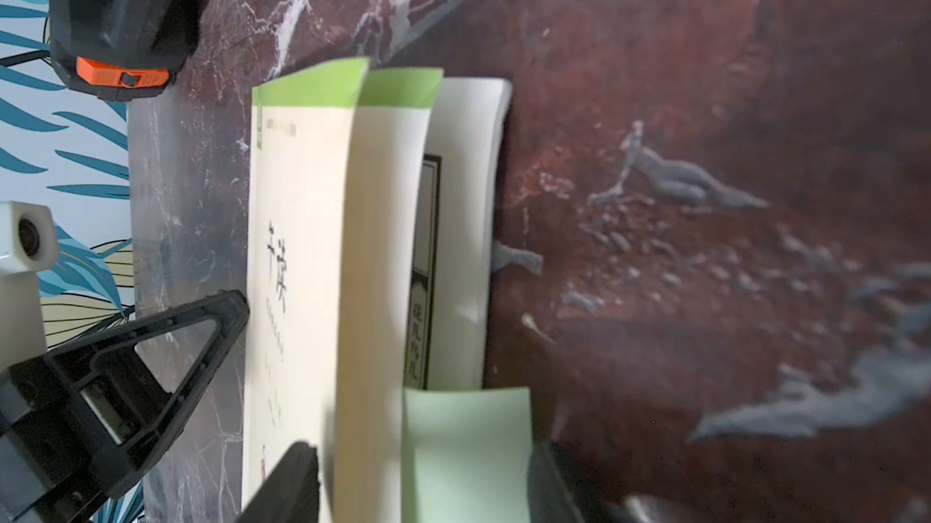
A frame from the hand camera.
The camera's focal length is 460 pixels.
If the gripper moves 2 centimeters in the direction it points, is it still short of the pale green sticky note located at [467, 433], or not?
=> no
